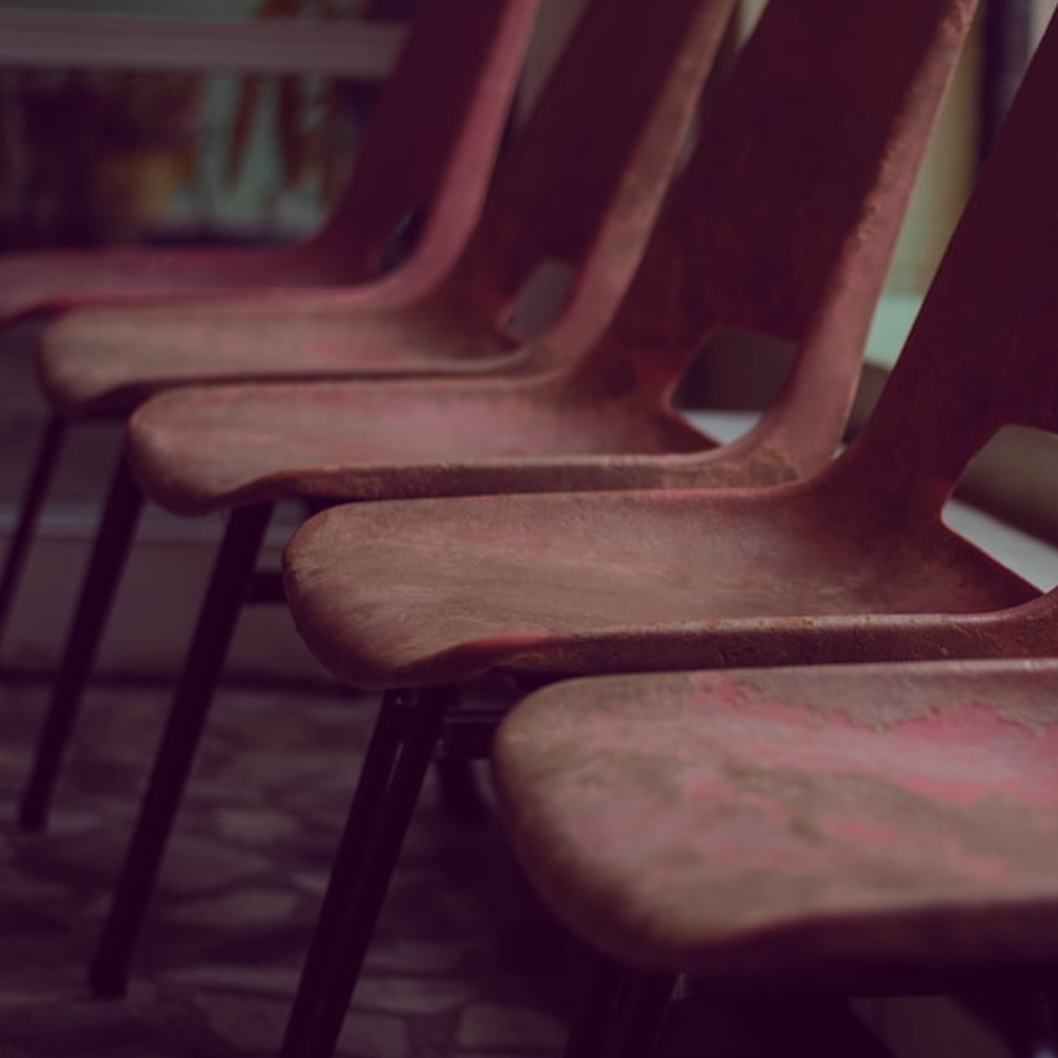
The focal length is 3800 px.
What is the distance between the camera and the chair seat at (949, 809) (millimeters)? 1601 mm
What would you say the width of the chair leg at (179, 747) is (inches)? 0.9 in
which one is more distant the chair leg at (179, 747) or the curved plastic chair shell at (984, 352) the chair leg
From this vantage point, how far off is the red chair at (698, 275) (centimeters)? 238.7 cm
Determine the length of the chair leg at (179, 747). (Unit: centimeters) 33.0 cm
